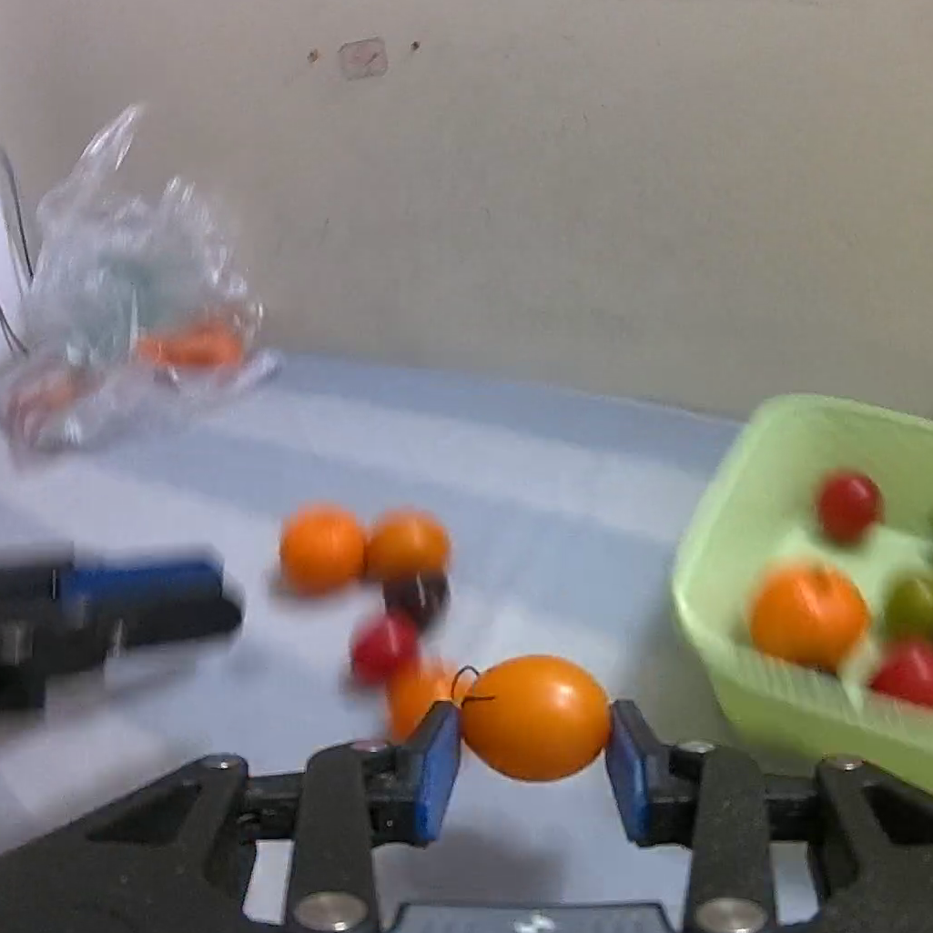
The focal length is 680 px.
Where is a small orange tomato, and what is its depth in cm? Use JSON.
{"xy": [537, 718], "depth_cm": 13.1}
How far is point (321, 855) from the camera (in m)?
0.067
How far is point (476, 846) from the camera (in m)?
0.183
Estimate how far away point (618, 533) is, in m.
0.275
